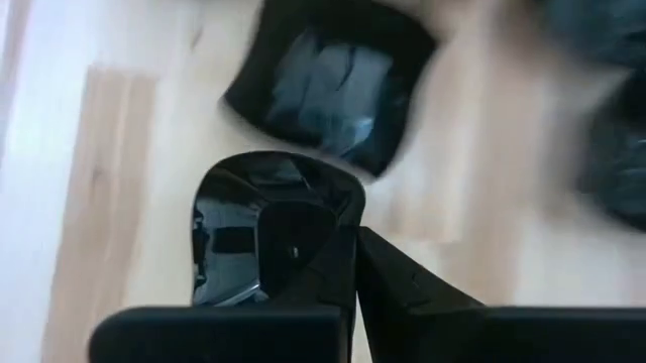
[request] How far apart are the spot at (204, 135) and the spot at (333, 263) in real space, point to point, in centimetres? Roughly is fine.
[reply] 14 centimeters.
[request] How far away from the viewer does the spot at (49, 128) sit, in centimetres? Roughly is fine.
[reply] 18 centimeters.
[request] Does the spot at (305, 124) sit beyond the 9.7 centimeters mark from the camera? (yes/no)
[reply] Yes.
